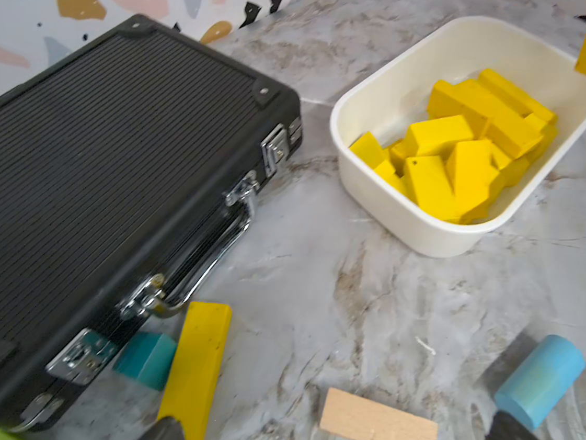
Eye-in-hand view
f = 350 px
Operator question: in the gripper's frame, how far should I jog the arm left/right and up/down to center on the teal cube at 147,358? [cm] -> The gripper should go 11.8 cm left and 7.8 cm down.
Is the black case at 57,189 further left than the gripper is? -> Yes.
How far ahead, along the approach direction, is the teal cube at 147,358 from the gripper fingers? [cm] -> Approximately 10.1 cm.
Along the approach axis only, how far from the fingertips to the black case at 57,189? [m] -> 0.174 m along the approach axis.
